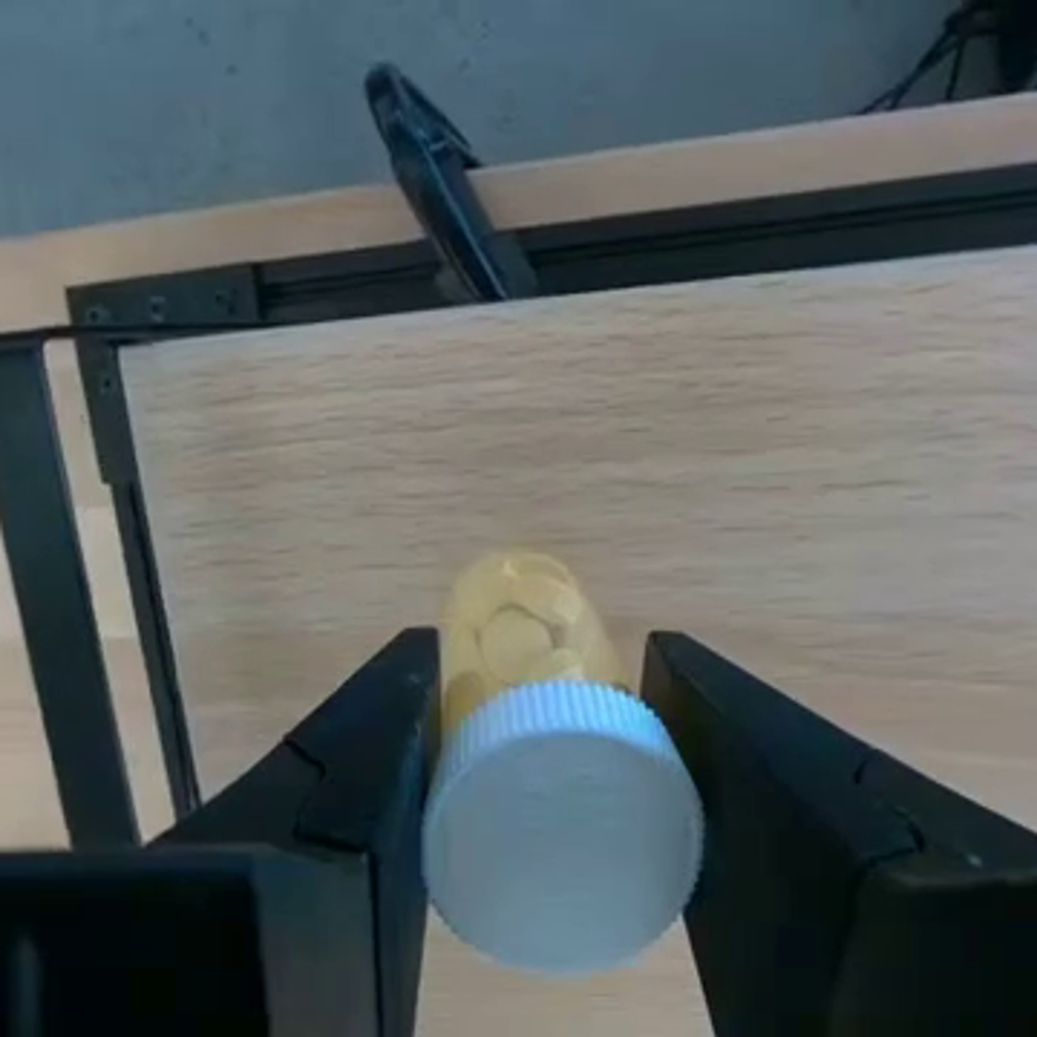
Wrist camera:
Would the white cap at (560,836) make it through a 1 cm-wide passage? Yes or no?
no
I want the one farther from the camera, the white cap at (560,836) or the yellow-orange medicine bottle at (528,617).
I'd go with the yellow-orange medicine bottle.
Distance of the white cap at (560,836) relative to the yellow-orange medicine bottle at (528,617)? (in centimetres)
I'd say 4 cm.
